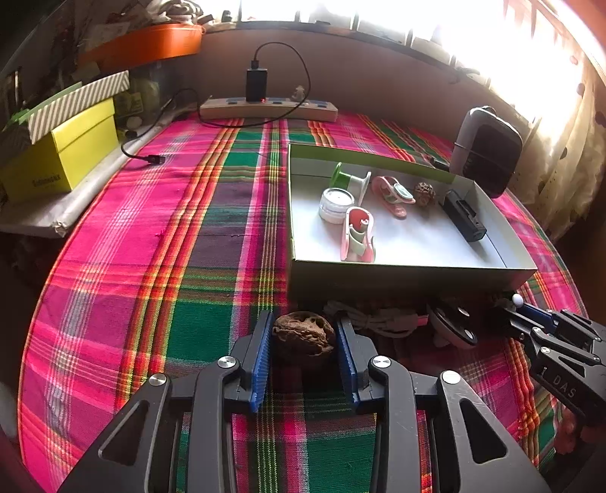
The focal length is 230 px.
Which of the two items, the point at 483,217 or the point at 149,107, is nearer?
the point at 483,217

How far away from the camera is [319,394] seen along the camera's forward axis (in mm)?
105

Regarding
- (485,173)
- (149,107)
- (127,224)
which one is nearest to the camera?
(127,224)

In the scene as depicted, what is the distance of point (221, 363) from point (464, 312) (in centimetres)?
13.5

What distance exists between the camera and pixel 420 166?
222 mm

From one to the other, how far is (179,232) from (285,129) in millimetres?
253

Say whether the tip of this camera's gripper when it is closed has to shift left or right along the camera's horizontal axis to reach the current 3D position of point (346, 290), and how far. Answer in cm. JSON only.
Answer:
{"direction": "right", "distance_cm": 2.5}

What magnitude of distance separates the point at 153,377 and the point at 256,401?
0.038 metres

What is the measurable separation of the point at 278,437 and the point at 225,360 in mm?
53

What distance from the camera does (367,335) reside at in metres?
0.129

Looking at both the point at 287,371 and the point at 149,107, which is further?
the point at 149,107

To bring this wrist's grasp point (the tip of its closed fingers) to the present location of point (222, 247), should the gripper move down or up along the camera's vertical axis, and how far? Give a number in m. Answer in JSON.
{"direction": "up", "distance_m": 0.042}

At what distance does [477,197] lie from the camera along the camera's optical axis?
228 millimetres

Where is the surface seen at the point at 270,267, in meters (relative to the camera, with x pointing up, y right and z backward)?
(-0.006, -0.022, -0.154)

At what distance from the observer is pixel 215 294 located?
135mm

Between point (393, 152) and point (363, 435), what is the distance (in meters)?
0.367

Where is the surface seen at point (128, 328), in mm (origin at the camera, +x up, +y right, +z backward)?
(-43, -107, -110)

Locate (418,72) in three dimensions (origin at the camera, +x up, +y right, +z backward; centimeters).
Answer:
(46.4, 29.0, -39.2)

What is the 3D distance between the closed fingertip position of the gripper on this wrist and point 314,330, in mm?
30

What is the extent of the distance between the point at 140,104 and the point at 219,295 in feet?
1.519

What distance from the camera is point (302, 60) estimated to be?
39.5cm

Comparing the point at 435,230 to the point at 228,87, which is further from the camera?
the point at 228,87

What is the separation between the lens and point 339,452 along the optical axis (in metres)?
0.085

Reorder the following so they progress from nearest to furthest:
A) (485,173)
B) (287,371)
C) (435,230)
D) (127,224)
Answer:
(287,371)
(127,224)
(435,230)
(485,173)

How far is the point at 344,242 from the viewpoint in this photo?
0.518 ft

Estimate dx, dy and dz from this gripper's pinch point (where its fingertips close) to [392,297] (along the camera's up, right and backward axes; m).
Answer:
(0.009, 0.058, -0.010)

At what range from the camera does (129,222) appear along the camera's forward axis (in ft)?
0.537
